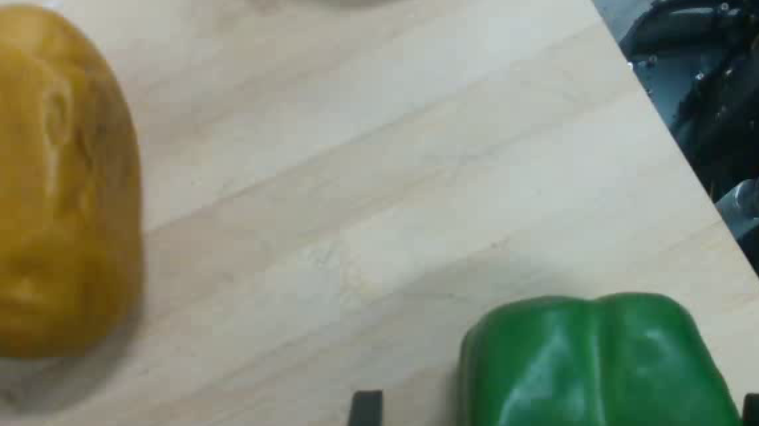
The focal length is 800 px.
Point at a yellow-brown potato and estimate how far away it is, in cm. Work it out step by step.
Pixel: (60, 179)
Edge pixels: (71, 24), (71, 355)
Size in pixels = 355 − 24 = 331 px
Physical size ≈ 8.6 cm
Distance = focal length × physical size / size in pixels = 800 × 8.6 / 331 = 20.8 cm
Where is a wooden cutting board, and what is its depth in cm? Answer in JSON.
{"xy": [358, 179], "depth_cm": 24.3}
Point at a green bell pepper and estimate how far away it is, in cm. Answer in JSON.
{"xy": [604, 418], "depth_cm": 16.9}
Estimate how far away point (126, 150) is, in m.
0.227
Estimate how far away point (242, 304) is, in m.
0.235
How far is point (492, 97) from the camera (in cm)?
24.9
